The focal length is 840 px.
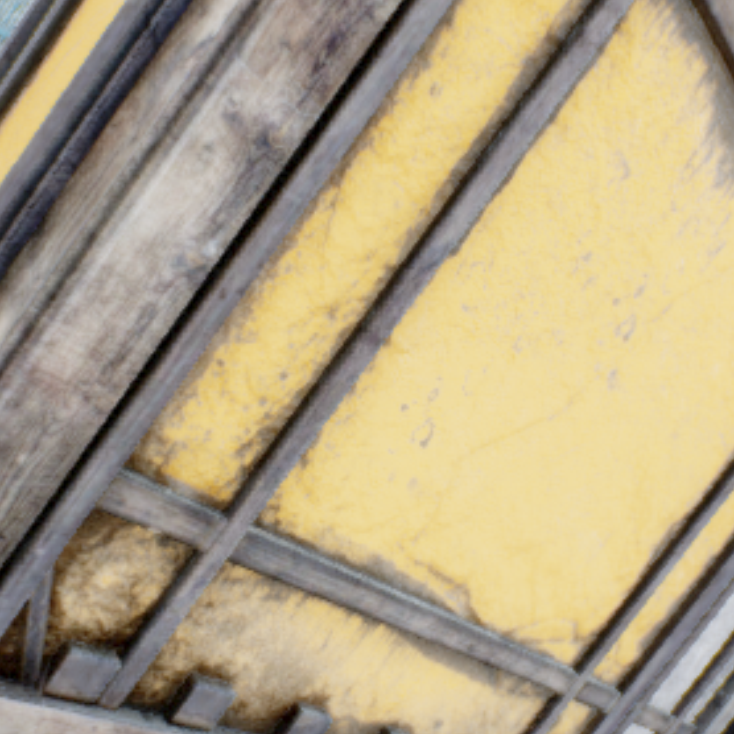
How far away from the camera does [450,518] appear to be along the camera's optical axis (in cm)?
245

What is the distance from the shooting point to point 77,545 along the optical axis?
6.02 feet

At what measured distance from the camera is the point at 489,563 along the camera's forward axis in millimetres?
2632

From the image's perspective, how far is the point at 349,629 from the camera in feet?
7.92

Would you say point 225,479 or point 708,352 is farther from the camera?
point 708,352

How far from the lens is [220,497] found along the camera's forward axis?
1987mm

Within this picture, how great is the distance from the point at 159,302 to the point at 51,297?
0.21m

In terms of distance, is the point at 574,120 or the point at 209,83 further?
the point at 574,120

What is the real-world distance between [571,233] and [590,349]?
391 mm

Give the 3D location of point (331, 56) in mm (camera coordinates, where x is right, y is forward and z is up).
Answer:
(-74, 1701, 614)

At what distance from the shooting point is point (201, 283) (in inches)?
68.7

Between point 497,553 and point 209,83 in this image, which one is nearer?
point 209,83

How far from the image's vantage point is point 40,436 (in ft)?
5.55

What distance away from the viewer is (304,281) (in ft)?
6.15

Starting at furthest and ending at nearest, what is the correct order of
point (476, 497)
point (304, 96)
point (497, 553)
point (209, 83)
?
point (497, 553)
point (476, 497)
point (304, 96)
point (209, 83)

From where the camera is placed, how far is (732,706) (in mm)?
3902

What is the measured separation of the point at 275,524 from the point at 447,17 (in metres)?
1.23

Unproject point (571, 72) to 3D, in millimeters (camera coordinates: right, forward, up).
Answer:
(467, 1986, 673)

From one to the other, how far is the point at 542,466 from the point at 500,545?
11.2 inches

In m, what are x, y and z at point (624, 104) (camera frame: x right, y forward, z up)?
(0.64, 2.16, 0.65)

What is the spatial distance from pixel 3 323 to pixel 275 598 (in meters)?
1.02

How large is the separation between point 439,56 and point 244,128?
469 mm

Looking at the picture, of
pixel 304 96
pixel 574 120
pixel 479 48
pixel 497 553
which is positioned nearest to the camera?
pixel 304 96
